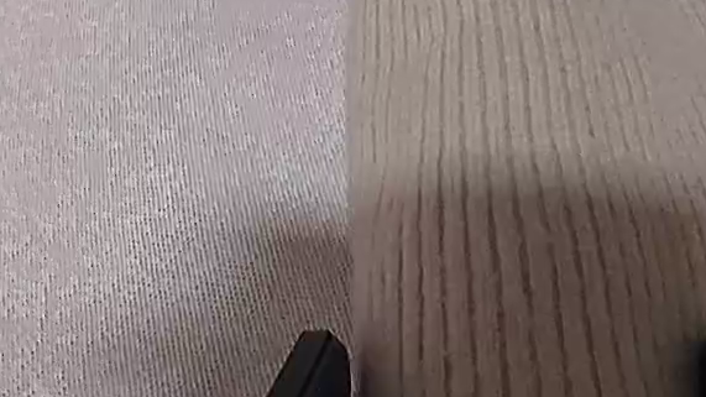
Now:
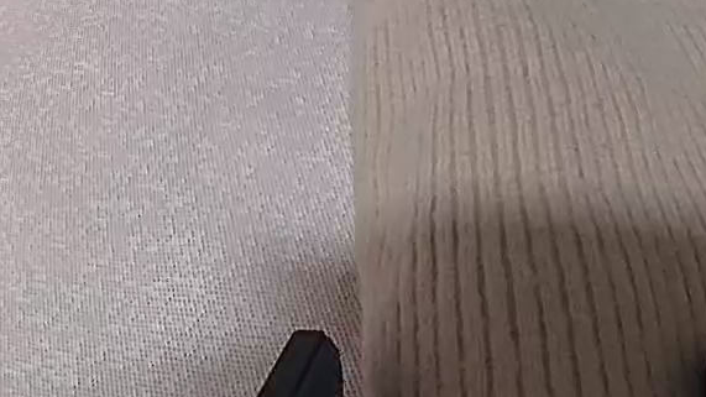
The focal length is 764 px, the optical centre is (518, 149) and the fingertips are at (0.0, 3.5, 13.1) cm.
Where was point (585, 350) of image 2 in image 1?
[597, 314]
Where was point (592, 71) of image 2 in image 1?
[601, 31]
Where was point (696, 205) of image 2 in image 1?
[699, 176]
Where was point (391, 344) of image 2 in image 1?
[391, 294]
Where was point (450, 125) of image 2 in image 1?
[460, 74]
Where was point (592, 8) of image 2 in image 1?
out of view
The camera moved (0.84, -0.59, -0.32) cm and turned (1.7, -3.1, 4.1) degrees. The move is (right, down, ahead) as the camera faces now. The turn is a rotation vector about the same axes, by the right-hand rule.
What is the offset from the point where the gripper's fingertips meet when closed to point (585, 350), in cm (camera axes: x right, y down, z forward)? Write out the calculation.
Same point in image 1: (597, 314)
Lens distortion: small
Corrected for the turn = (597, 314) rotated by (-1.7, 3.1, -4.1) degrees = (652, 332)
Disparity in x = 652 - 585 = 67 px
Pixels from centre = 652 - 518 = 134 px
Depth = (focal length * move right - pixels from centre * move ahead) / disparity = (764 * 0.84 - 134 * (-0.32)) / 67 = (641.76 - (-42.88)) / 67 = 684.64 / 67 = 10.2 cm
Right of the camera = (x - centre x) * depth / focal length = (585 - 518) * 10.2 / 764 = 0.9 cm
Down from the camera = (y - centre y) * depth / focal length = (350 - 149) * 10.2 / 764 = 2.7 cm
Offset = (right, down, depth) - fingertips = (0.9, 2.7, 10.2) - (0.0, 3.5, 13.1) = (0.9, -0.8, -2.9) cm
Would closing now pinch that exact spot? maybe
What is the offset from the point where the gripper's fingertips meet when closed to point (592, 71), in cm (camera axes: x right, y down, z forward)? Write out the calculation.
Same point in image 1: (601, 31)
Lens distortion: small
Corrected for the turn = (601, 31) rotated by (-1.7, 3.1, -4.1) degrees = (635, 46)
Disparity in x = 635 - 592 = 43 px
Pixels from centre = 635 - 518 = 117 px
Depth = (focal length * move right - pixels from centre * move ahead) / disparity = (764 * 0.84 - 117 * (-0.32)) / 43 = (641.76 - (-37.44)) / 43 = 679.2 / 43 = 15.8 cm
Right of the camera = (x - centre x) * depth / focal length = (592 - 518) * 15.8 / 764 = 1.5 cm
Down from the camera = (y - centre y) * depth / focal length = (71 - 149) * 15.8 / 764 = -1.6 cm
Offset = (right, down, depth) - fingertips = (1.5, -1.6, 15.8) - (0.0, 3.5, 13.1) = (1.5, -5.1, 2.7) cm
Would closing now pinch that exact spot? no
